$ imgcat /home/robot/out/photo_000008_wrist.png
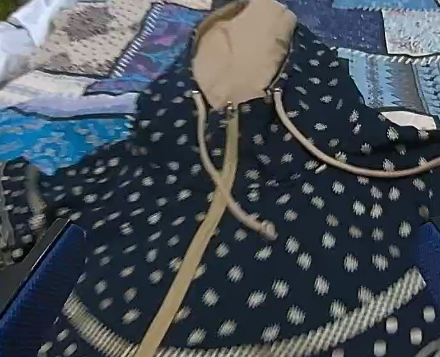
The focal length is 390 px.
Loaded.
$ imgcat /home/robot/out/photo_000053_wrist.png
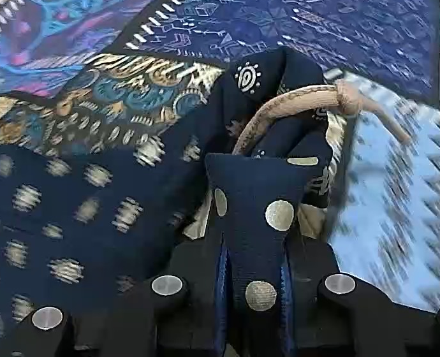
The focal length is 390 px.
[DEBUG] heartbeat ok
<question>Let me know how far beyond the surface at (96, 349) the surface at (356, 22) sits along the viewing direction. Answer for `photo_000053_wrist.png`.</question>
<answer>~0.184 m.</answer>
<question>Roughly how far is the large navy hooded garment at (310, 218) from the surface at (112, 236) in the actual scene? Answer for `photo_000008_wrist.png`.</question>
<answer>~0.188 m.</answer>
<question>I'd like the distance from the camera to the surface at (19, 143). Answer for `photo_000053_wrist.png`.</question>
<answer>~0.221 m.</answer>
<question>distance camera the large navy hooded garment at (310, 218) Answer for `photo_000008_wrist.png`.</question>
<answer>~0.317 m.</answer>
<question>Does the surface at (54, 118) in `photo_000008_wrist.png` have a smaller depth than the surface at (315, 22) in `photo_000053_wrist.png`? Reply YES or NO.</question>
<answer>NO.</answer>
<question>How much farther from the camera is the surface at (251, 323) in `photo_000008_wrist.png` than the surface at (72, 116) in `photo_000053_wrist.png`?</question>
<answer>0.055 m.</answer>
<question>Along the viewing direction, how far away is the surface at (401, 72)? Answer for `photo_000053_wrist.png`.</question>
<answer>~0.234 m.</answer>
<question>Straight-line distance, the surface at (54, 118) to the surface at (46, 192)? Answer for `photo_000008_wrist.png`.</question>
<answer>~0.142 m.</answer>
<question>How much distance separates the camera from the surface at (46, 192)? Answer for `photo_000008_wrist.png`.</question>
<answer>~0.437 m.</answer>
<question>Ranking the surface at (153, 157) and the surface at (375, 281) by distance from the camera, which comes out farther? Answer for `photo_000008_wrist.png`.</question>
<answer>The surface at (153, 157).</answer>
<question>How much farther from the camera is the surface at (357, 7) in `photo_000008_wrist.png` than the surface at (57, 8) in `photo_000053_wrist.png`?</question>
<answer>0.228 m.</answer>
